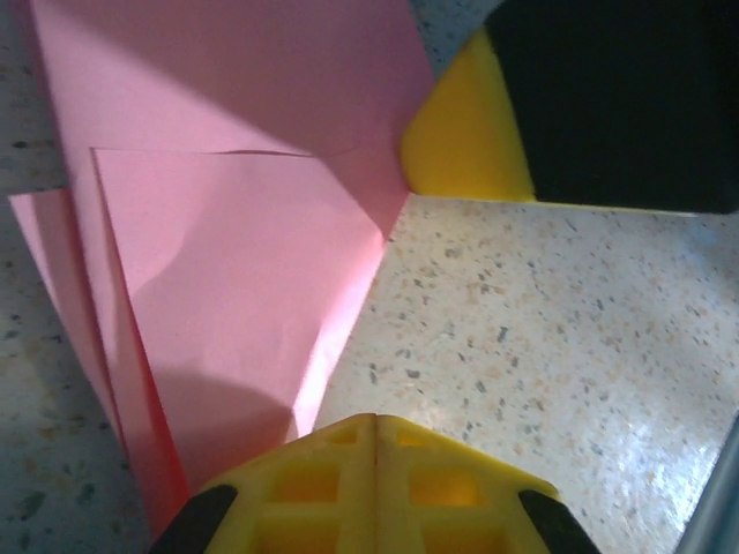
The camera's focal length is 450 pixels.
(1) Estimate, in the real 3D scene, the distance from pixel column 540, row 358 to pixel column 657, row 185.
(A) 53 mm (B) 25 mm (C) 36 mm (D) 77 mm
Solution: D
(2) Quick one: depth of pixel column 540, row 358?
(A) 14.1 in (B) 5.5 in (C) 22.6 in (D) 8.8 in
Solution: B
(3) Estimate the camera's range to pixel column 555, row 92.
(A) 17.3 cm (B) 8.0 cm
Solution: B
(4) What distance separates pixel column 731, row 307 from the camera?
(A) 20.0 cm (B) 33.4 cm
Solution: A
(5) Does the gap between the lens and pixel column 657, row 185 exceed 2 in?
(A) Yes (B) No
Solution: A
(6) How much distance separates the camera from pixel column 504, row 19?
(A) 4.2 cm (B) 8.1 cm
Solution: B
